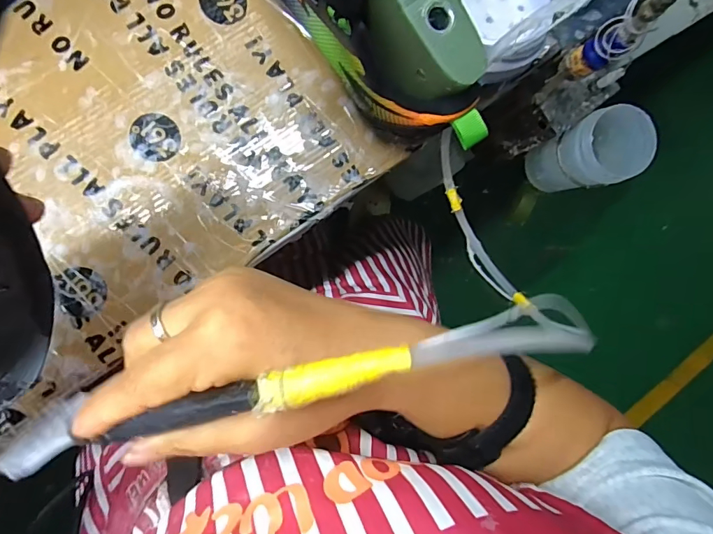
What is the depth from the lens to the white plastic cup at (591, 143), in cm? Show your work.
Opposite edges: (526, 177), (656, 128)
Physical span across the view ≈ 15.1 cm
Apparent span = sqrt((656 - 526)^2 + (177 - 128)^2) = 139 px
Focal length ≈ 450 px
Distance = focal length * physical span / apparent span = 450 * 15.1 / 139 = 48.9 cm
